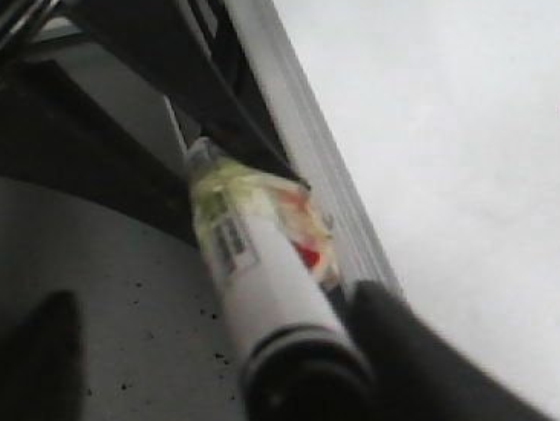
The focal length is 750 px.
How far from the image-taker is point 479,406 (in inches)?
3.27

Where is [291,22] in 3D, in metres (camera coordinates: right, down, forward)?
(0.005, -0.077, 0.301)

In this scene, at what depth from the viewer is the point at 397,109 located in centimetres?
27.1

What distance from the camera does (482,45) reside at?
253 millimetres

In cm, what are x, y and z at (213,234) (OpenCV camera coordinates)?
(-1.2, 0.4, 13.0)

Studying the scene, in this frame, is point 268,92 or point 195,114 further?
point 268,92

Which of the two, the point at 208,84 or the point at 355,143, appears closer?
the point at 208,84

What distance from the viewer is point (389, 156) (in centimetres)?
27.3

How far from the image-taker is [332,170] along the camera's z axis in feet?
0.94

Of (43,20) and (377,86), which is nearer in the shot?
(43,20)

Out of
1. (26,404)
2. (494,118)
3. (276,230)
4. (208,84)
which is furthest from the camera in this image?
(494,118)

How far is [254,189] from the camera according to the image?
146mm

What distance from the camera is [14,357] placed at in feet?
0.29

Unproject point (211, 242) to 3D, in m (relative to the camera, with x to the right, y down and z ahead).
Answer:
(-0.012, 0.005, 0.128)

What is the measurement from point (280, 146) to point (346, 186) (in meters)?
0.04

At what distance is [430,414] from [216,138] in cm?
9.0

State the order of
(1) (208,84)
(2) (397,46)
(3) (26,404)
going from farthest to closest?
(2) (397,46), (1) (208,84), (3) (26,404)

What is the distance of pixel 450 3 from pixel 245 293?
187 millimetres

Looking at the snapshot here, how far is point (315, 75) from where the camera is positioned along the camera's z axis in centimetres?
29.3

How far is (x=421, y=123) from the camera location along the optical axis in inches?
10.46

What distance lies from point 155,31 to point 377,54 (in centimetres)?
14.3

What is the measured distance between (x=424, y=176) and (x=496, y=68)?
4.3 centimetres

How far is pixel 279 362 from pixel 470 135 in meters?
0.18
